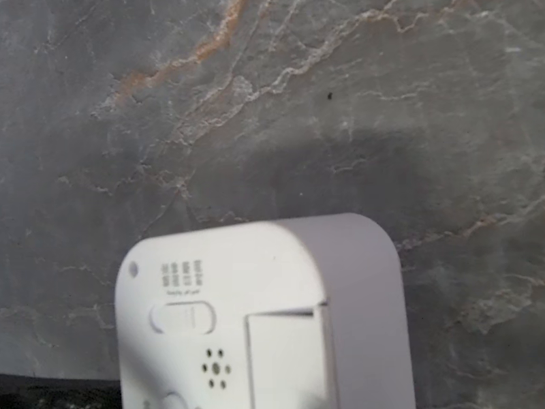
What's the range from the camera to the spot at (531,150)? Give it in inches. No need to be exact. Answer: 4 in.
What's the distance to the spot at (220,181) from the camera position? Give it in inches. No need to be exact. Answer: 7 in.
From where this photo was taken, how far away is the spot at (385,256)? Give it in inches. No need to be exact. Answer: 5 in.
Let me know the depth of the spot at (150,16). Give it in inches. No need to be exact. Answer: 8 in.
